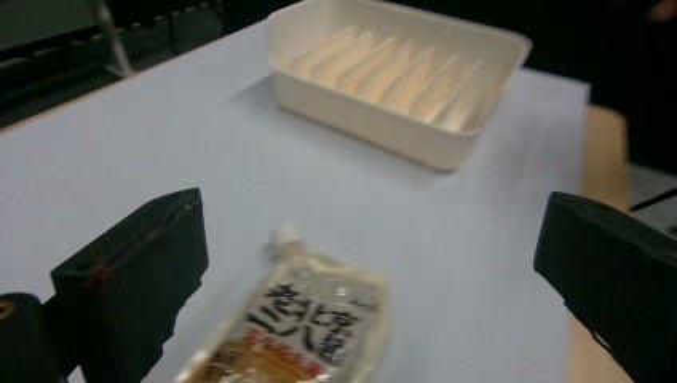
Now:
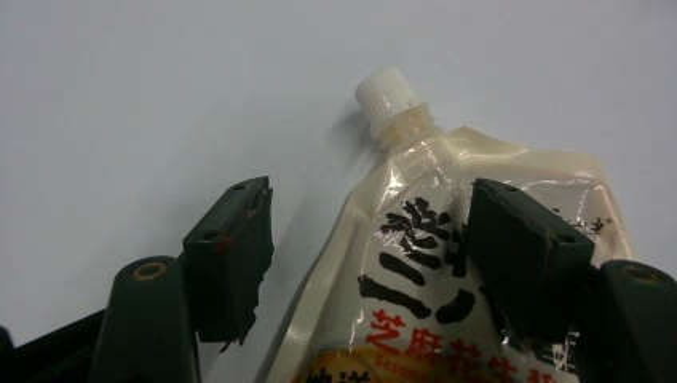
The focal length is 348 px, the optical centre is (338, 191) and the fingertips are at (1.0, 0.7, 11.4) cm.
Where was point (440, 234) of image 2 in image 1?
[294, 301]
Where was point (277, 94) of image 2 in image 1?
[236, 228]
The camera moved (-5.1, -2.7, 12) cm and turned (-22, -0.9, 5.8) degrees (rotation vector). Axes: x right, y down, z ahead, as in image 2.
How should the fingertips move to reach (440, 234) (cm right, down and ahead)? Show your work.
In image 1: (294, 301)
Lens distortion: small
Corrected for the turn = (294, 301) rotated by (22, 0.9, -5.8) degrees = (306, 167)
Disparity in x = 306 − 440 = -134 px
Pixels from centre = 306 − 338 = -32 px
Depth = (focal length × move right − pixels from centre × move ahead) / disparity = (348 × (-5.1) − (-32) × 12) / (-134) = (-1774.8 − (-384)) / (-134) = -1390.8 / (-134) = 10.4 cm
Right of the camera = (x − centre x) × depth / focal length = (440 − 338) × 10.4 / 348 = 3.0 cm
Down from the camera = (y − centre y) × depth / focal length = (234 − 191) × 10.4 / 348 = 1.3 cm
From the fingertips = (right, down, depth) − fingertips = (3.0, 1.3, 10.4) − (1.0, 0.7, 11.4) = (2.0, 0.6, -1.0) cm
Between the fingers? maybe
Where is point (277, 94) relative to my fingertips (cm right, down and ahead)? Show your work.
In image 1: (236, 228)
Lens distortion: small
Corrected for the turn = (236, 228) rotated by (22, 0.9, -5.8) degrees = (237, 102)
Disparity in x = 237 − 277 = -40 px
Pixels from centre = 237 − 338 = -101 px
Depth = (focal length × move right − pixels from centre × move ahead) / disparity = (348 × (-5.1) − (-101) × 12) / (-40) = (-1774.8 − (-1212)) / (-40) = -562.8 / (-40) = 14.1 cm
Right of the camera = (x − centre x) × depth / focal length = (277 − 338) × 14.1 / 348 = -2.5 cm
Down from the camera = (y − centre y) × depth / focal length = (94 − 191) × 14.1 / 348 = -3.9 cm
From the fingertips = (right, down, depth) − fingertips = (-2.5, -3.9, 14.1) − (1.0, 0.7, 11.4) = (-3.5, -4.6, 2.7) cm
Between the fingers? no
